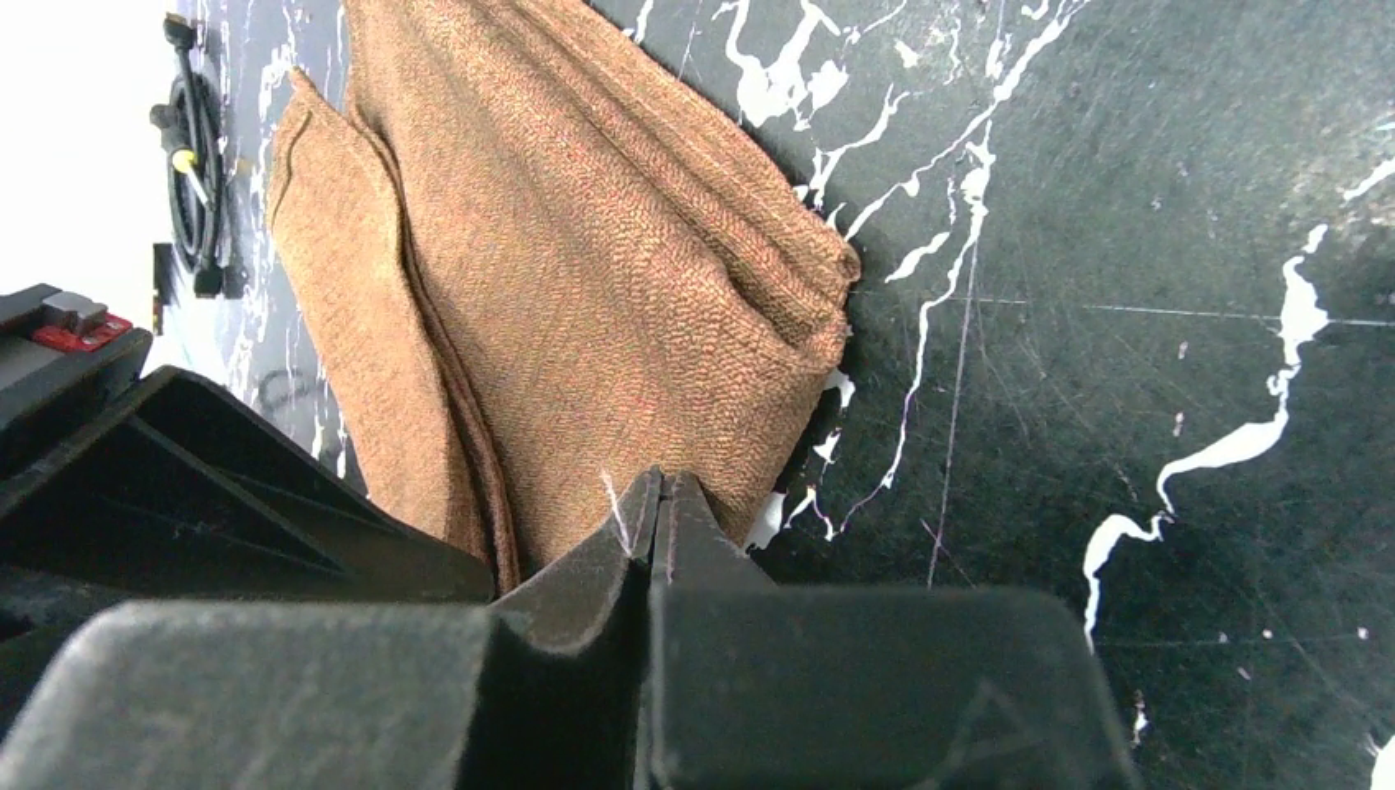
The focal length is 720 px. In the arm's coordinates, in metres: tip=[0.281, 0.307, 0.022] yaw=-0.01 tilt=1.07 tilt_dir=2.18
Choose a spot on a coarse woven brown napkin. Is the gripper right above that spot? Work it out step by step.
Coarse woven brown napkin: at (568, 272)
Where the gripper would land: (661, 486)
Offset right in the image ≈ -0.033 m
Offset up in the image ≈ 0.047 m
Image right, in the arm's axes = (cos(yaw), sin(yaw)) = (cos(-0.01), sin(-0.01)) = (1.000, -0.010)
Image up, in the arm's axes = (-sin(yaw), cos(yaw)) = (0.010, 1.000)
Move = offset right × image right + offset up × image up = -0.033 × (1.000, -0.010) + 0.047 × (0.010, 1.000) = (-0.033, 0.047) m
Target = tip + move = (0.281, 0.307) + (-0.033, 0.047) = (0.248, 0.354) m
Length of the move = √((-0.033)² + 0.047²) = 0.057 m
Lined up (within 0.02 m)? 0.057 ≥ 0.02, so no
